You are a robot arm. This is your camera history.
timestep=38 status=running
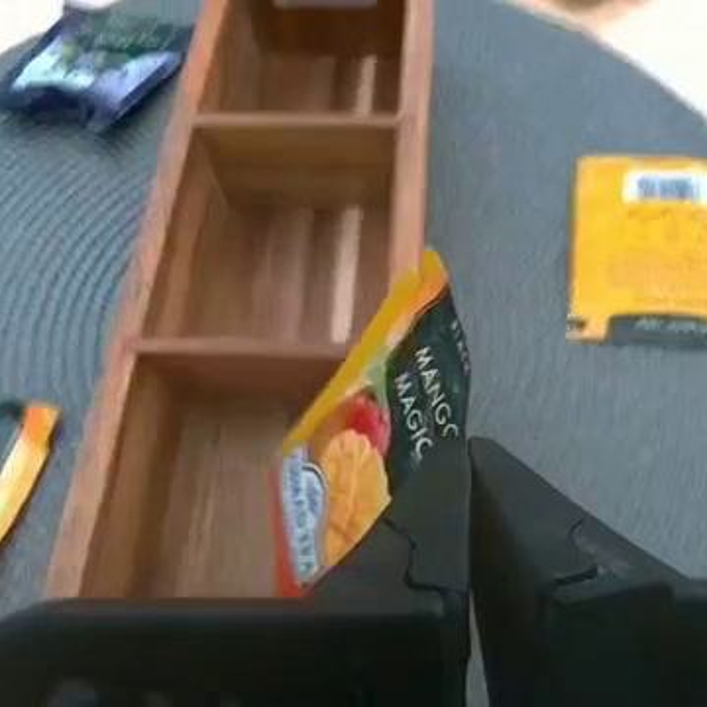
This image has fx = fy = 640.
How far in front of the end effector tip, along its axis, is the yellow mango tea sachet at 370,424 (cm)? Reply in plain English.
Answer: I'd say 1.7 centimeters.
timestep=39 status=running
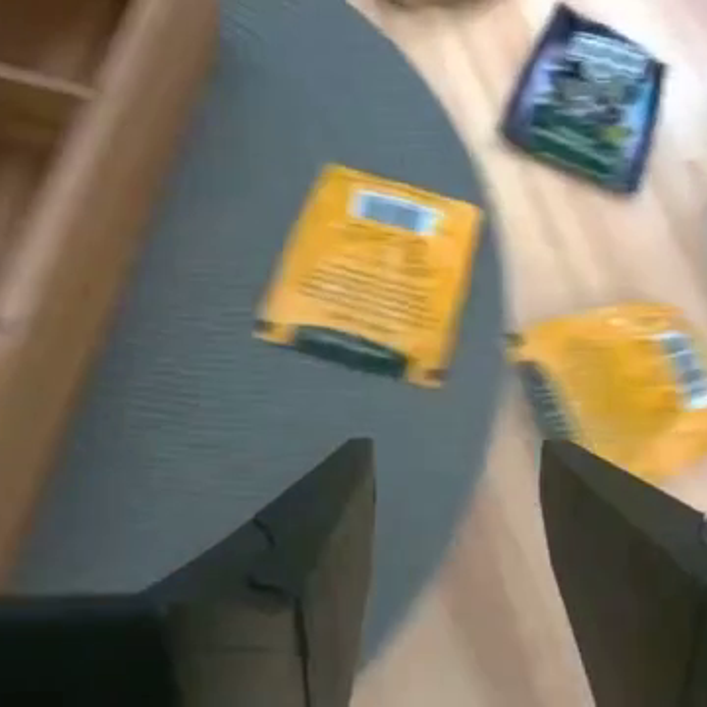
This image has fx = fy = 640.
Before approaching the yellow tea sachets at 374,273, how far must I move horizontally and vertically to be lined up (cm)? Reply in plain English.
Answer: The offset is 2.1 centimeters to the left and 0.4 centimeters up.
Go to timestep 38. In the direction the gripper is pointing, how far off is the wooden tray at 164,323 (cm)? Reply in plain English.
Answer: 7.2 centimeters ahead.
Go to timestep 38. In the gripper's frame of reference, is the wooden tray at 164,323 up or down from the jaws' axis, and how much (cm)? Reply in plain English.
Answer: That's 0.3 centimeters up, gripper frame.
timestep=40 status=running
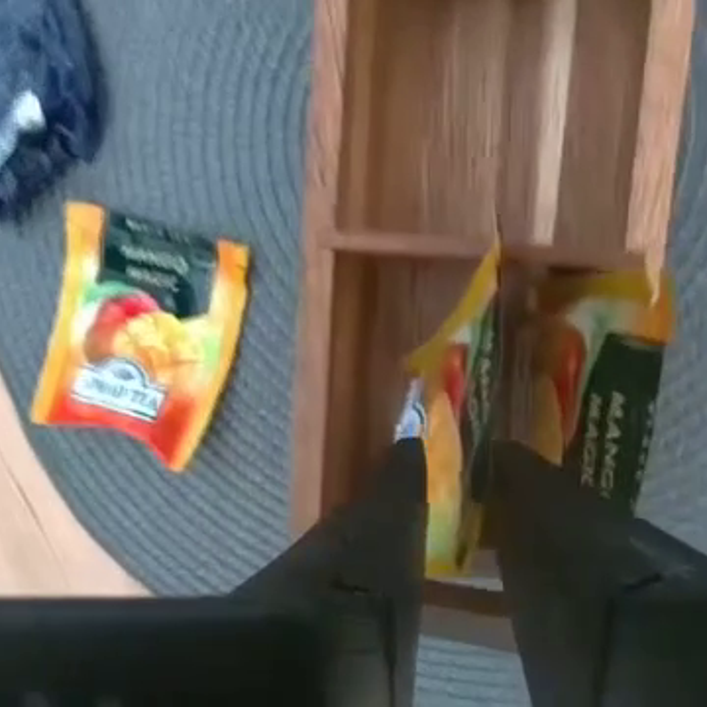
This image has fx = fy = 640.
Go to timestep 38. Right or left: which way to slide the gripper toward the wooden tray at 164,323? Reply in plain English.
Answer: Left, I think.
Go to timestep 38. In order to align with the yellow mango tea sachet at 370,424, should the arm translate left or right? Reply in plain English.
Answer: left
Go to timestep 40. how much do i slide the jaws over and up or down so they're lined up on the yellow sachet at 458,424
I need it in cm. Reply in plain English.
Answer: The move is 0.1 centimeters to the left and 0.8 centimeters up.
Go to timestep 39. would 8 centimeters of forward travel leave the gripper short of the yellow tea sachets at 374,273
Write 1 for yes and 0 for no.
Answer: 1
